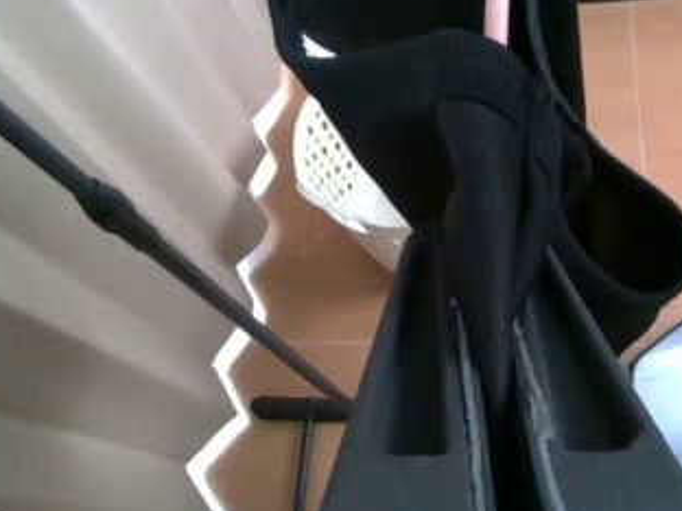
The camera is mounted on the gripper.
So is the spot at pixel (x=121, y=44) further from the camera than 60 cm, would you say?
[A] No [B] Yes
B
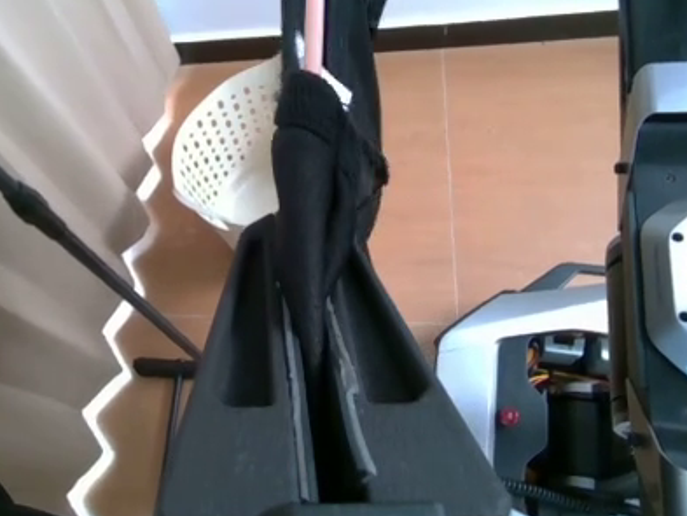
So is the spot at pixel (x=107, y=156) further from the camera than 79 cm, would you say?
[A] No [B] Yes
B
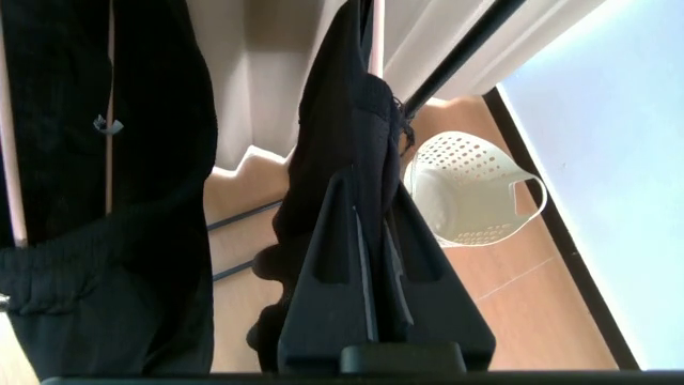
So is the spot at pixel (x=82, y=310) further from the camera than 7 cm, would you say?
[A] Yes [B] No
A
